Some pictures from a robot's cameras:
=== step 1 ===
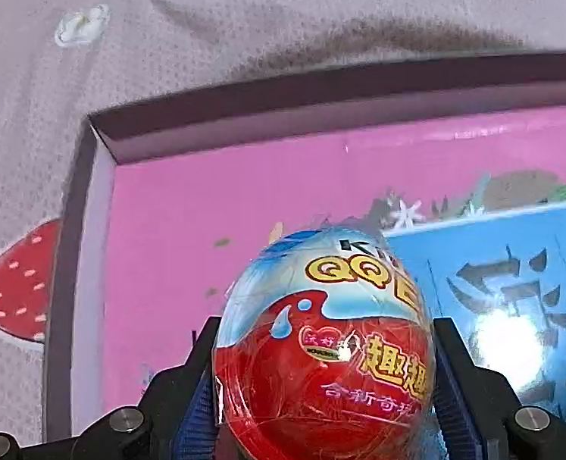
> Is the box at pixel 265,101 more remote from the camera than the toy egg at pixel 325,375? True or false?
true
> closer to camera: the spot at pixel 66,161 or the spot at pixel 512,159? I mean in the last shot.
spot at pixel 512,159
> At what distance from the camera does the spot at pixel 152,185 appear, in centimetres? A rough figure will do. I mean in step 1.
18
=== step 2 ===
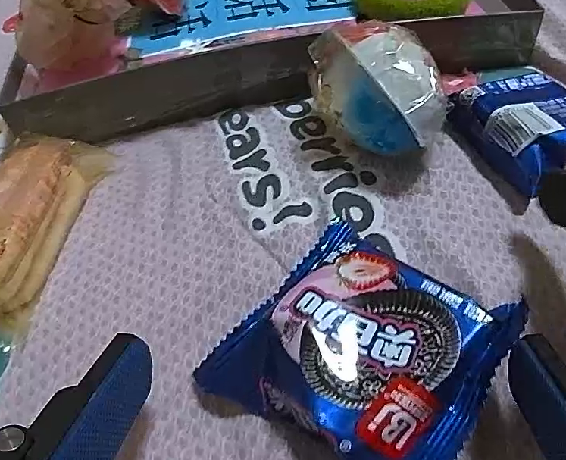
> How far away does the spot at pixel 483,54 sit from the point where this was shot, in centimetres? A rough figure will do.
23
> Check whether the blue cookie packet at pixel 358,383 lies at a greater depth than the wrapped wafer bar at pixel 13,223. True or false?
false
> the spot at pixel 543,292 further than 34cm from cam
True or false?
false
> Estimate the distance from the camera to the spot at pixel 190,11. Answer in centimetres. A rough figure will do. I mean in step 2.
29
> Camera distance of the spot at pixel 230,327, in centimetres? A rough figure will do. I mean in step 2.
15
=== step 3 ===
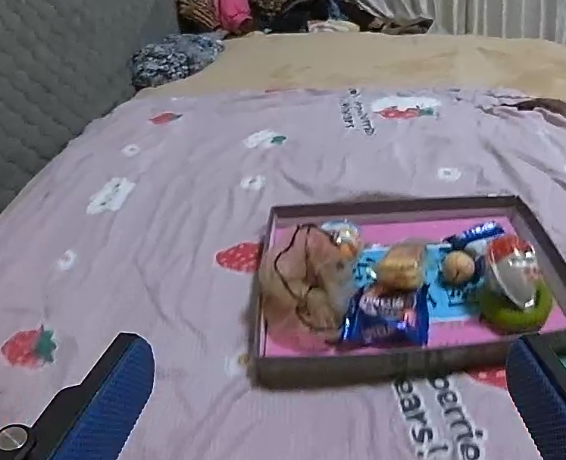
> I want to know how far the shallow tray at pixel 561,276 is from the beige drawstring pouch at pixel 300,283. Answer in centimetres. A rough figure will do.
27
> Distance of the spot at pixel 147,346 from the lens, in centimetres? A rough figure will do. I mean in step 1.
15
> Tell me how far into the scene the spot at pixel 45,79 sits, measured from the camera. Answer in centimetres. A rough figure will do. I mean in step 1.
22
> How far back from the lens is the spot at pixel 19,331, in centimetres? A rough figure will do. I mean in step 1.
16
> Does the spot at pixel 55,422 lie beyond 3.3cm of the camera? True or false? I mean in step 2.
true
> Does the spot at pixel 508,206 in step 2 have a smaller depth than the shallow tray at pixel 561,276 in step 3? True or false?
true
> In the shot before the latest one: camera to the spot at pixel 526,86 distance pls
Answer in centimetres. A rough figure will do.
19
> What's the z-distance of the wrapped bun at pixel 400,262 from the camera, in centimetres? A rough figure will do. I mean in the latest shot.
41
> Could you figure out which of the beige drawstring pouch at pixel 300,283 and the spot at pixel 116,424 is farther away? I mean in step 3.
beige drawstring pouch at pixel 300,283
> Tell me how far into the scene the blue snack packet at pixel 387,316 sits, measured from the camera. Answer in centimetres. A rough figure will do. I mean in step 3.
39
